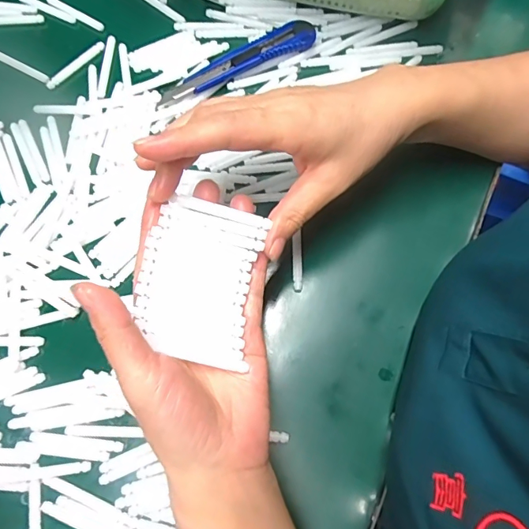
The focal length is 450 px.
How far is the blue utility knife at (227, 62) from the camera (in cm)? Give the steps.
Edge pixels: (161, 98), (316, 30)
Real span parallel to the image plane ≈ 13.6 cm
Apparent span = √((316 − 161)² + (98 − 30)²) = 169 px
Depth = focal length × real span ÷ apparent span = 450 × 13.6 ÷ 169 = 36.2 cm
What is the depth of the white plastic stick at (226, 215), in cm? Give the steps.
Edge pixels: (171, 198), (272, 225)
Real span parallel to the image plane ≈ 5.7 cm
Apparent span = √((272 − 171)² + (225 − 198)²) = 105 px
Depth = focal length × real span ÷ apparent span = 450 × 5.7 ÷ 105 = 24.4 cm
